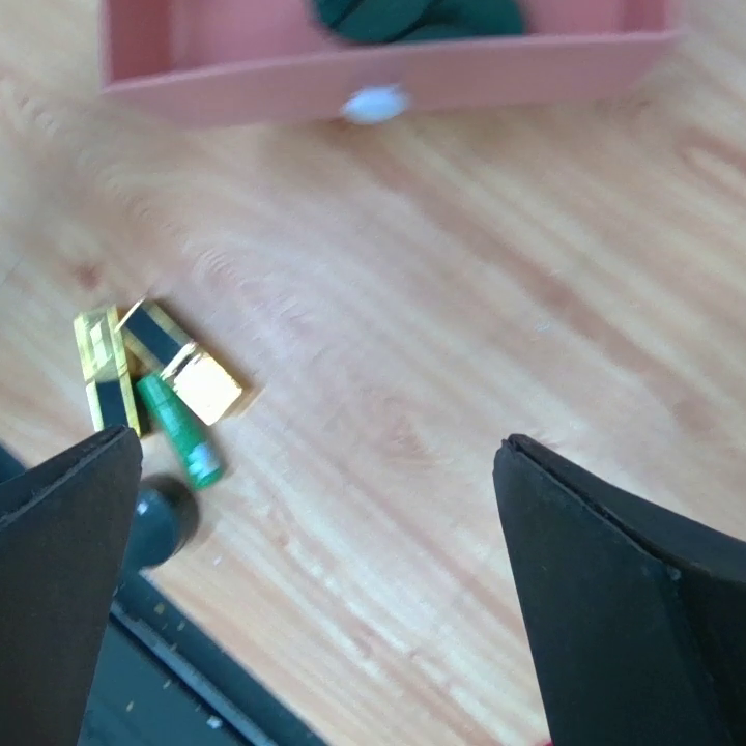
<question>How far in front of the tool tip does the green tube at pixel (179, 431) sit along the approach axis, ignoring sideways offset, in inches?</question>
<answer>4.8 inches or so.</answer>
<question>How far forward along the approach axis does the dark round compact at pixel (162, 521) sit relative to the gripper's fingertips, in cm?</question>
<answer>That'd be 8.0 centimetres.</answer>
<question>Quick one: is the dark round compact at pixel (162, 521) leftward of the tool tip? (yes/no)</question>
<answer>Yes</answer>
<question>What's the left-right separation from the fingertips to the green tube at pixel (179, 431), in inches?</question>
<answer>About 2.8 inches left.</answer>
